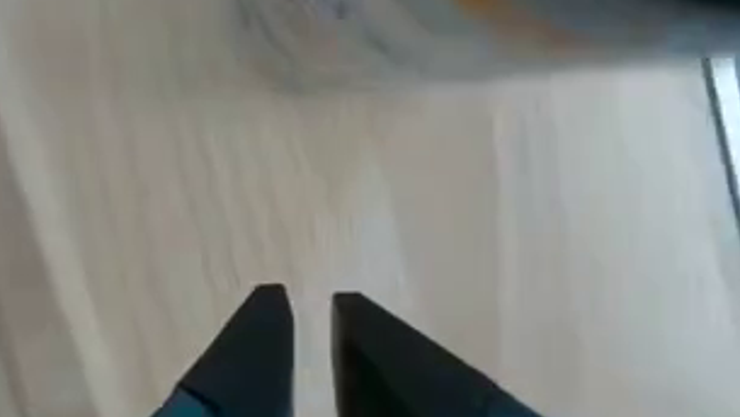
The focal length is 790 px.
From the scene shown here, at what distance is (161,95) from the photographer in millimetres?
205

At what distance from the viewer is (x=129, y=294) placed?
208 mm

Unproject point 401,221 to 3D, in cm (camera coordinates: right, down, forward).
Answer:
(0.8, 0.4, 23.0)

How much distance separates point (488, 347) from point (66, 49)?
14.7 centimetres

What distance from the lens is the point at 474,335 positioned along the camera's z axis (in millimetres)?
240

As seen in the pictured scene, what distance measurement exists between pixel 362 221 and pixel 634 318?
0.09m

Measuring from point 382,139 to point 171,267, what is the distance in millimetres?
69

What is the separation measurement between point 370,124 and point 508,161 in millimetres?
43

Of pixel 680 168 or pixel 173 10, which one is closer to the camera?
pixel 173 10

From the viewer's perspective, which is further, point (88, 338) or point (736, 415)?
point (736, 415)

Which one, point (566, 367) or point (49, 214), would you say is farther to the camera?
point (566, 367)

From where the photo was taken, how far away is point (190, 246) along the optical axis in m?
0.21

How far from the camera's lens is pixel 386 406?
78 millimetres

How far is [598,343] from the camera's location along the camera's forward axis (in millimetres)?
253

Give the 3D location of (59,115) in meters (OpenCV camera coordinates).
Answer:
(-0.082, -0.025, 0.198)

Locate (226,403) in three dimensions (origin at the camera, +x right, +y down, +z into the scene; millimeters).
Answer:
(-13, 17, 70)

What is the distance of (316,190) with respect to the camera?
0.22 m

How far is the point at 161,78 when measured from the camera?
205mm

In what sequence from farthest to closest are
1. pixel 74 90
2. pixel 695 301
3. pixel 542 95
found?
pixel 695 301 → pixel 542 95 → pixel 74 90

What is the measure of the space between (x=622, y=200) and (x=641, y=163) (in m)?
0.01

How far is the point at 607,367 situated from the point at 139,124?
15.9 centimetres

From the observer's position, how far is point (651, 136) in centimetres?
25.2

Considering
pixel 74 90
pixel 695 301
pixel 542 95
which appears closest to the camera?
pixel 74 90
